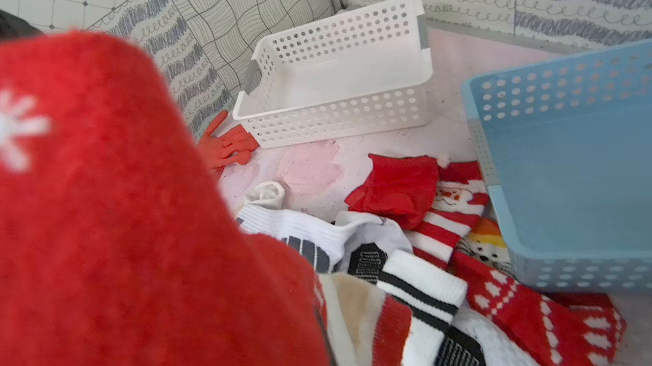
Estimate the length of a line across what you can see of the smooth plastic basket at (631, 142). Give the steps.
Physical size ≈ 22.3 cm
Opposite edges: (624, 45), (624, 291)
Apparent size = 291 − 45 = 246 px
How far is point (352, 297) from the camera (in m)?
0.16
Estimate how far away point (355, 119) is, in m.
0.49
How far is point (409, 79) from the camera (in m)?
0.55
